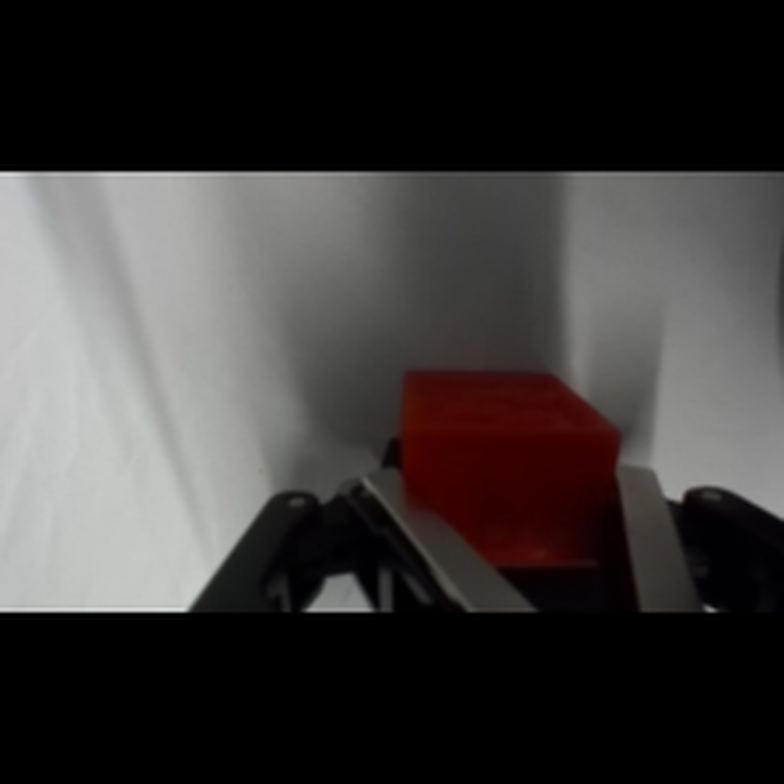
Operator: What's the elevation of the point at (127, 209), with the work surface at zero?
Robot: approximately 0 mm
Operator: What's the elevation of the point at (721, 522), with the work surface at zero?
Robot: approximately 59 mm
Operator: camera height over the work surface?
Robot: approximately 145 mm
